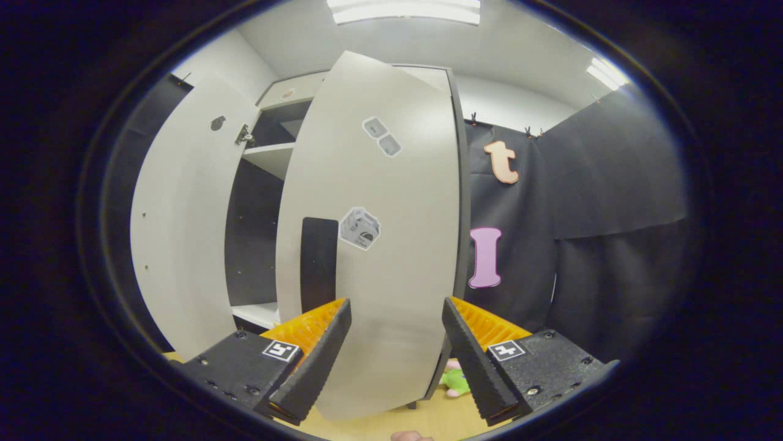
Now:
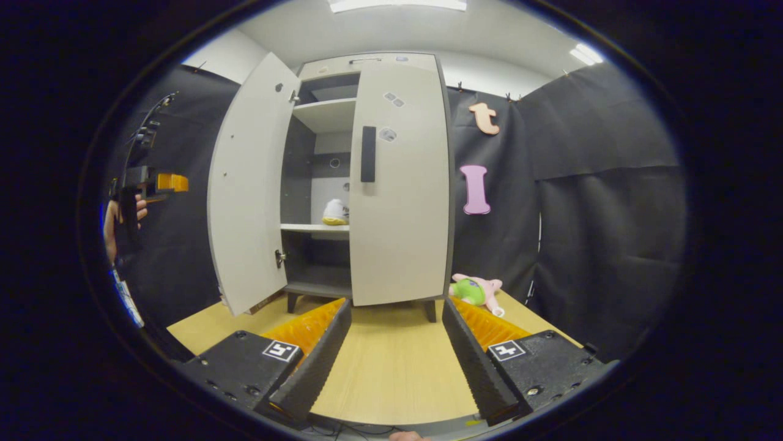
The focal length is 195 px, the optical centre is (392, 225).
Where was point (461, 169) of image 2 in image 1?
[471, 232]
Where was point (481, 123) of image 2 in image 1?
[497, 168]
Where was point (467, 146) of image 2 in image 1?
[481, 199]
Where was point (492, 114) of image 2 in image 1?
[510, 155]
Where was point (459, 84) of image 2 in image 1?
[472, 116]
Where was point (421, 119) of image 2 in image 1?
[417, 188]
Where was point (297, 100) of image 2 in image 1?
[250, 140]
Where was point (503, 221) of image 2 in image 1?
[513, 292]
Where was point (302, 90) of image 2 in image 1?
[261, 123]
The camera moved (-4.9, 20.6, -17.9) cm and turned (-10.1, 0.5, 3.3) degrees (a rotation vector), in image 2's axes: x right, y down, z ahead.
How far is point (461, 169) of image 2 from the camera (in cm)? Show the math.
Match in image 1: (471, 232)
Lens distortion: too large to triangulate
Estimated depth ~ 93.7 cm
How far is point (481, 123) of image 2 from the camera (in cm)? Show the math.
Match in image 1: (497, 168)
Lens distortion: too large to triangulate
Estimated depth ~ 92.5 cm
